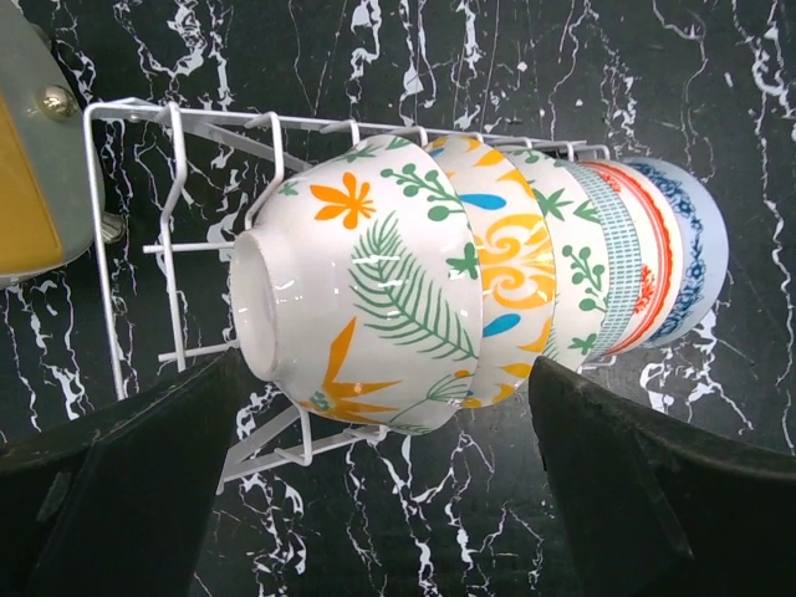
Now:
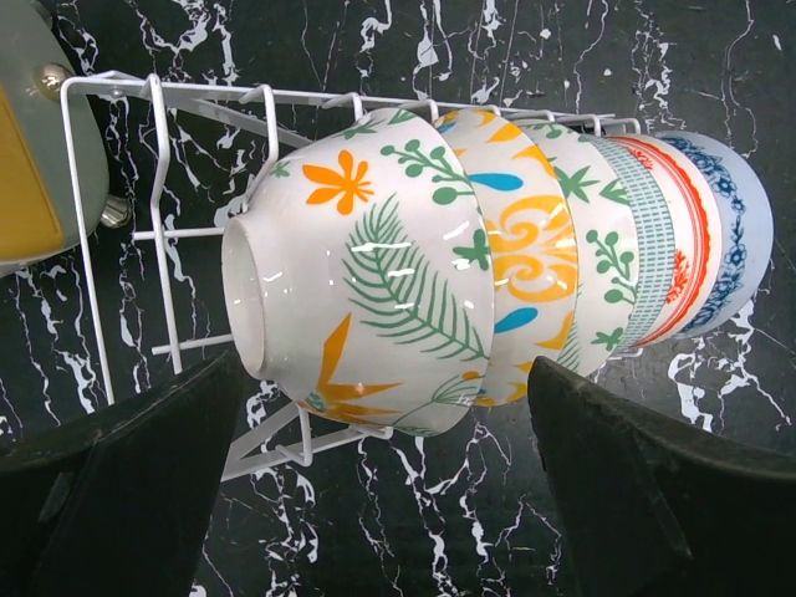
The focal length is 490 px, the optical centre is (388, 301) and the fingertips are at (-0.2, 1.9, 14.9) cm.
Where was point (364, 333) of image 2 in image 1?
[367, 335]
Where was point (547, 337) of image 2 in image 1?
[529, 341]
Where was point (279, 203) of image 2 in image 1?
[289, 219]
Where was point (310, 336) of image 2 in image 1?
[317, 338]
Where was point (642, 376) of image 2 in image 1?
[616, 385]
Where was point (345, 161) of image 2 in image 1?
[349, 181]
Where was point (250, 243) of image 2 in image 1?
[263, 254]
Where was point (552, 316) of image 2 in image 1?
[533, 322]
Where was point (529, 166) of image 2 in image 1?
[511, 187]
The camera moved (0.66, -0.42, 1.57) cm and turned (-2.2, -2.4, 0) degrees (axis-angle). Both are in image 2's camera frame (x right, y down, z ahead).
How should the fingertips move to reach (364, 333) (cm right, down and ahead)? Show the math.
Same point in image 1: (367, 335)
Lens distortion: small
Without the rotation = (367, 335) rotated by (2.2, 2.4, 0) degrees = (388, 316)
Parallax in x = 388 - 364 = 24 px
Pixels from centre = 388 - 388 = 0 px
Depth = (focal length * move right - pixels from centre * move ahead) / parallax = (490 * 0.66 - 0 * 1.57) / 24 = (323.4 - 0) / 24 = 323.4 / 24 = 13.5 cm
Right of the camera = (x - centre x) * depth / focal length = (364 - 388) * 13.5 / 490 = -0.7 cm
Down from the camera = (y - centre y) * depth / focal length = (333 - 301) * 13.5 / 490 = 0.9 cm
From the fingertips = (right, down, depth) - fingertips = (-0.7, 0.9, 13.5) - (-0.2, 1.9, 14.9) = (-0.5, -1.0, -1.4) cm
Would closing now pinch that exact spot? maybe
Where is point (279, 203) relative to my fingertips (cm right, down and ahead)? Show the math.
Same point in image 1: (289, 219)
Lens distortion: small
Without the rotation = (289, 219) rotated by (2.2, 2.4, 0) degrees = (310, 200)
Parallax in x = 310 - 279 = 31 px
Pixels from centre = 310 - 388 = -78 px
Depth = (focal length * move right - pixels from centre * move ahead) / parallax = (490 * 0.66 - (-78) * 1.57) / 31 = (323.4 - (-122.46)) / 31 = 445.86 / 31 = 14.4 cm
Right of the camera = (x - centre x) * depth / focal length = (279 - 388) * 14.4 / 490 = -3.2 cm
Down from the camera = (y - centre y) * depth / focal length = (203 - 301) * 14.4 / 490 = -2.9 cm
From the fingertips = (right, down, depth) - fingertips = (-3.2, -2.9, 14.4) - (-0.2, 1.9, 14.9) = (-3.0, -4.8, -0.5) cm
Would closing now pinch that exact spot? no
